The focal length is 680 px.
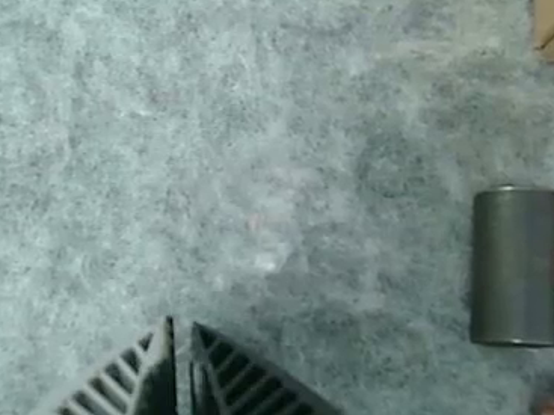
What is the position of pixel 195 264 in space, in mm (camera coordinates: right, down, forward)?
(-17, 12, 144)

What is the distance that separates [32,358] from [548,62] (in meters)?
0.132

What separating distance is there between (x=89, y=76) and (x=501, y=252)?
0.097 m

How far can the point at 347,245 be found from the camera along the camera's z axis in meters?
0.148

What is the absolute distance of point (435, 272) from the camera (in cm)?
14.7

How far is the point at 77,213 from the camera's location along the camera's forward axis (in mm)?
146

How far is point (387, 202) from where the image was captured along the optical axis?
0.151 m

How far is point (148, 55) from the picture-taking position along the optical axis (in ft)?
0.516

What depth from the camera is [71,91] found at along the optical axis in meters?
0.154

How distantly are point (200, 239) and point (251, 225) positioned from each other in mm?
11

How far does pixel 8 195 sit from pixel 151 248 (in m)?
0.033

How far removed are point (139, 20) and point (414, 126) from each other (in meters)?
0.067

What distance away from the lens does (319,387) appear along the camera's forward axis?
0.138 m

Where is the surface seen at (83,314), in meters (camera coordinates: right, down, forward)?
(-0.041, 0.022, 0.140)

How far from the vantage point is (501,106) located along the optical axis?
0.524 feet

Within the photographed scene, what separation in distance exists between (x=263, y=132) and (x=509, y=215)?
55 mm

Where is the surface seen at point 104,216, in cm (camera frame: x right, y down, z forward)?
(-3.7, 0.2, 14.6)

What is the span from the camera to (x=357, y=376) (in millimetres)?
140
